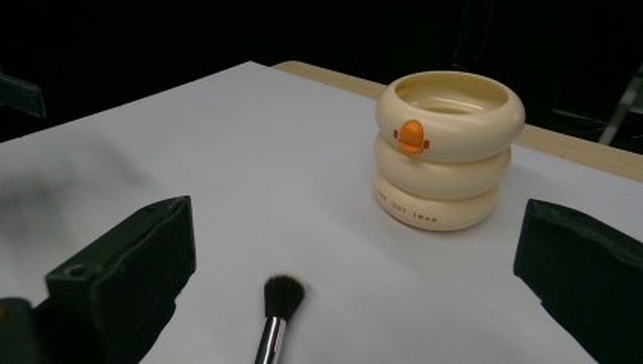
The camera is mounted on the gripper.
How far is the cup at (446, 147) from where the picture was taken in centimetres? Just the number.

21.0

Judging by the image, how wide do you think the cup at (446, 147) is in centimetres? Just the number.

9.5

